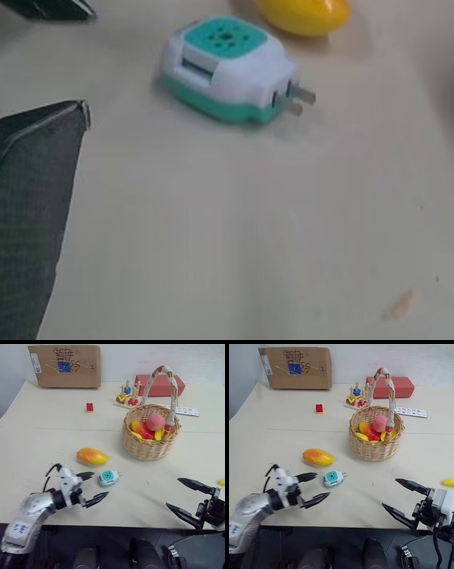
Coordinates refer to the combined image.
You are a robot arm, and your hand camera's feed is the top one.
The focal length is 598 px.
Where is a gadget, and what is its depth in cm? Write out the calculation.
Position in the image: (224, 68)
Opposite edges: (170, 39), (301, 105)
Size in pixels = sqrt((301 - 170)**2 + (105 - 39)**2) = 147 px
Physical size ~ 7.0 cm
Depth = focal length * physical size / size in pixels = 598 * 7.0 / 147 = 28.5 cm
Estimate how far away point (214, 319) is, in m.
0.20
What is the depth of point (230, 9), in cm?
37.9
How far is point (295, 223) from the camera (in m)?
0.24
